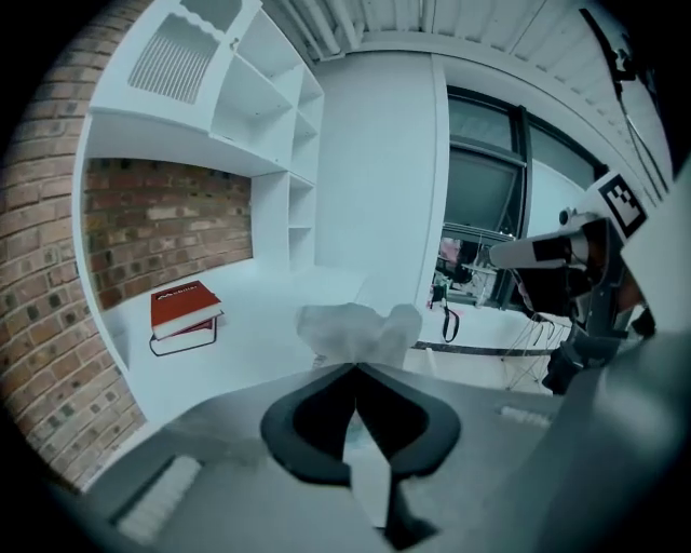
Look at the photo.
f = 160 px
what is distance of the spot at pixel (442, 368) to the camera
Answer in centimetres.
114.6 centimetres
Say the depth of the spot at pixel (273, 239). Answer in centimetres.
72.2 centimetres
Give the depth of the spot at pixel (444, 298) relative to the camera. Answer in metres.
1.272 metres
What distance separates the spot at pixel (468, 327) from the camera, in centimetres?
121.3 centimetres
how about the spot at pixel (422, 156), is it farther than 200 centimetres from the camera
no
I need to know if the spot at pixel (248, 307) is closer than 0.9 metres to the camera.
yes
